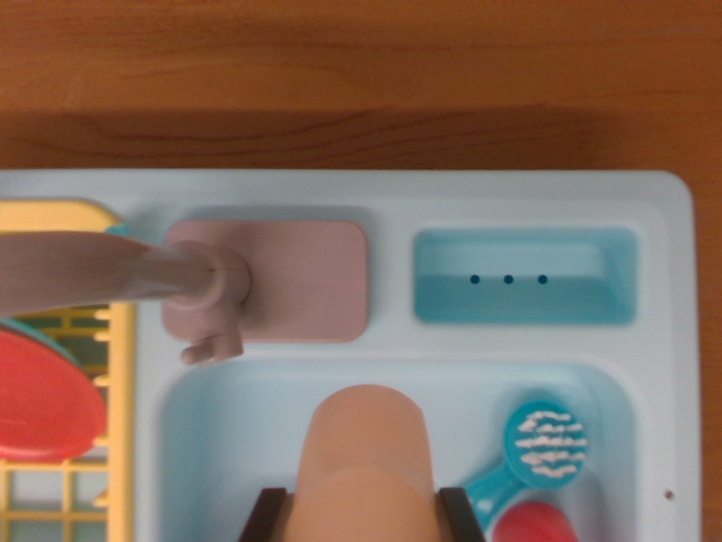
Estimate, in the real 3D scene, the distance from the spot at [73, 106] to the spot at [90, 243]. Answer in a sentence. Answer: The distance separating the spot at [73, 106] and the spot at [90, 243] is roughly 277 mm.
Say the depth of the spot at [609, 141]. Answer in a sentence. Answer: The spot at [609, 141] sits 390 mm from the camera.
what depth is the spot at [73, 106] at
Answer in a sentence. Answer: Relative to the camera, the spot at [73, 106] sits at a depth of 402 mm.
What depth does the camera see the spot at [481, 47] at? Answer in a sentence. Answer: Looking through the camera, the spot at [481, 47] is about 394 mm away.
Is the spot at [90, 243] less than 99 mm away from where the picture was taken? Return a boolean. Answer: False
Tell me the distance from the camera to the spot at [165, 272]. Answer in a sentence. Answer: From the lens, the spot at [165, 272] is about 199 mm away.
